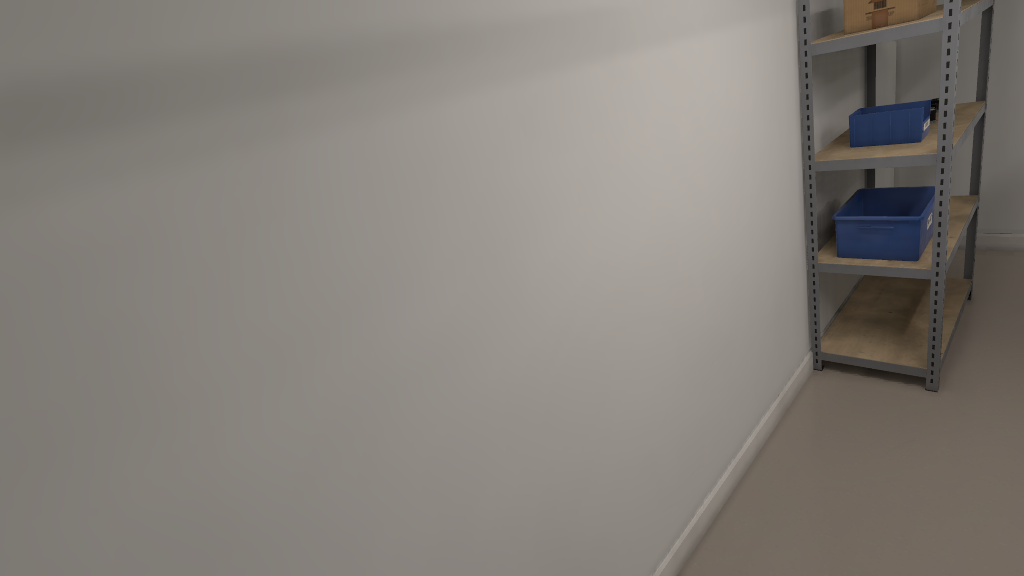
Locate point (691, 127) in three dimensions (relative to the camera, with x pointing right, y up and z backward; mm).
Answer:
(494, 442, -1493)

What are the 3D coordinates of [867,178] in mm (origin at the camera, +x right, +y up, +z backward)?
(1823, 561, -2779)

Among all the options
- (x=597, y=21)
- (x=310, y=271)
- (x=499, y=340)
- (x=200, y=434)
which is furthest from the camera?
(x=597, y=21)

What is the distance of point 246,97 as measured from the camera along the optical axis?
0.690 meters

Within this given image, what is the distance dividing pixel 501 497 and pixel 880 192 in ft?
7.310

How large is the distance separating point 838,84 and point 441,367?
7.606 feet

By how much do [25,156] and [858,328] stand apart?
9.386 ft

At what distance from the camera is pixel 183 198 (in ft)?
2.139

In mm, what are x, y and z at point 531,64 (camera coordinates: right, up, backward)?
(37, 429, -1039)

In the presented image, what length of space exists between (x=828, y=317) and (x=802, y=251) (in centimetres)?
55.1

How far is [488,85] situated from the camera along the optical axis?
3.180 feet

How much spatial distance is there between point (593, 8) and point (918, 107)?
1651mm

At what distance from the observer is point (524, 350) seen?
3.618 ft

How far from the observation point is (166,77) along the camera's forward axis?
0.628m

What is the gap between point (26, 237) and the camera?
21.91 inches

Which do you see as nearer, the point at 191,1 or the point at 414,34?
the point at 191,1

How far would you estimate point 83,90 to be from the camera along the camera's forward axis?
0.577m

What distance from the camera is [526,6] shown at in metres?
1.016

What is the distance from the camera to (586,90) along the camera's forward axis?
45.75 inches

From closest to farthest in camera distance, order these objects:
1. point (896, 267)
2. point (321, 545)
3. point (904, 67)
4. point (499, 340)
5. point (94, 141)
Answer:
point (94, 141), point (321, 545), point (499, 340), point (896, 267), point (904, 67)

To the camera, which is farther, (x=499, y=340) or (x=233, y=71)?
(x=499, y=340)

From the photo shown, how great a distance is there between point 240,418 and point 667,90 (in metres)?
1.218

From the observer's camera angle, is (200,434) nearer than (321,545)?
Yes
